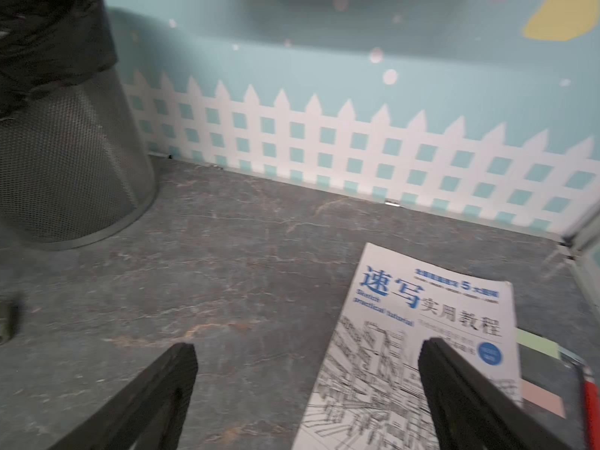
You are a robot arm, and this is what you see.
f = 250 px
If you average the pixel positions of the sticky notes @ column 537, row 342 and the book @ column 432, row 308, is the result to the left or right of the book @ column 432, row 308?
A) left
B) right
B
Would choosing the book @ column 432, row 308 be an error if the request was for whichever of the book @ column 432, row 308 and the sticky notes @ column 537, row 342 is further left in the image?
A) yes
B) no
B
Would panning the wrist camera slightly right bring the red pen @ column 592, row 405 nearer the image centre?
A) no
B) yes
B
